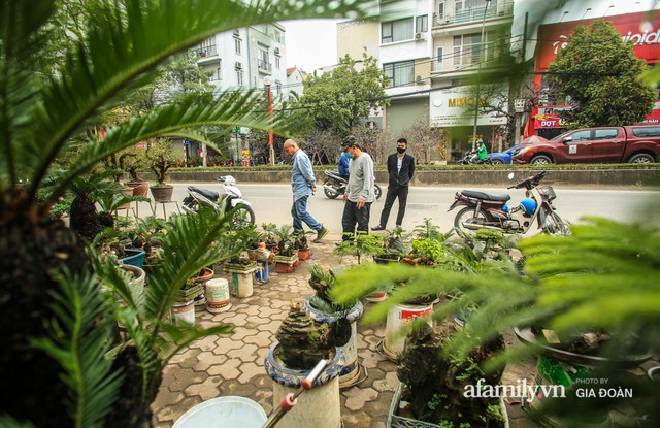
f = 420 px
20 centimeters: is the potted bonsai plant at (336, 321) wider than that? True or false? true
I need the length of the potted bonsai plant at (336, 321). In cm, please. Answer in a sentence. The actual length of the potted bonsai plant at (336, 321) is close to 94.6 centimeters.
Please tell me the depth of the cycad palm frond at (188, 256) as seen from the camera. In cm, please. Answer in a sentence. The z-distance from the camera to the cycad palm frond at (188, 256) is 213.3 centimeters.
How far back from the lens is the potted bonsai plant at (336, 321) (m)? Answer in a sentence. The estimated depth of the potted bonsai plant at (336, 321) from the camera is 3.199 meters.
